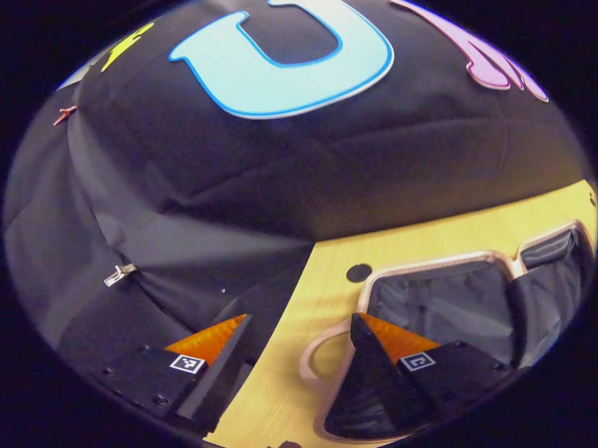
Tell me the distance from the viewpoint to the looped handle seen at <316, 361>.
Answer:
Roughly 245 mm.
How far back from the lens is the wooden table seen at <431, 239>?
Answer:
Roughly 367 mm.
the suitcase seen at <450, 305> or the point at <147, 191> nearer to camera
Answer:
The suitcase seen at <450, 305>.
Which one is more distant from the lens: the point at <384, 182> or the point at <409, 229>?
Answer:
The point at <409, 229>.
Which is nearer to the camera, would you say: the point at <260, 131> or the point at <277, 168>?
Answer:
The point at <260, 131>.
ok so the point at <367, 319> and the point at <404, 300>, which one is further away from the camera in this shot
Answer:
The point at <404, 300>.
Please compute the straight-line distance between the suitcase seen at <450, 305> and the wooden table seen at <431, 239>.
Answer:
Roughly 211 mm.
